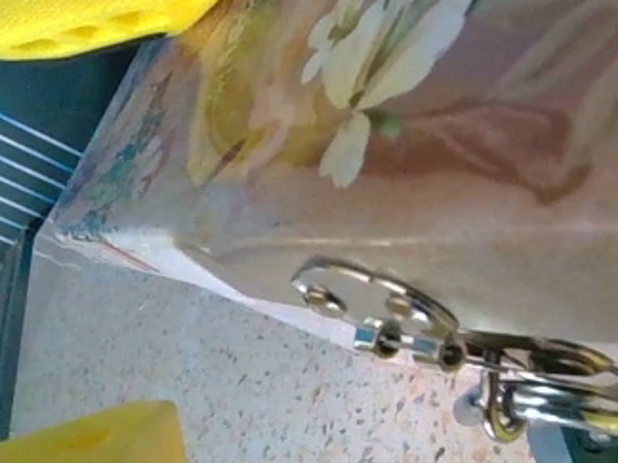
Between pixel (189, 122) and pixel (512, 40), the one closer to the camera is pixel (512, 40).
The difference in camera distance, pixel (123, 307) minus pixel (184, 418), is 4.7 inches.
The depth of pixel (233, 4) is 5.2 inches.
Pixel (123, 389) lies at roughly 13.7 inches from the camera.
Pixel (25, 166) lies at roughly 29.4 inches from the camera.
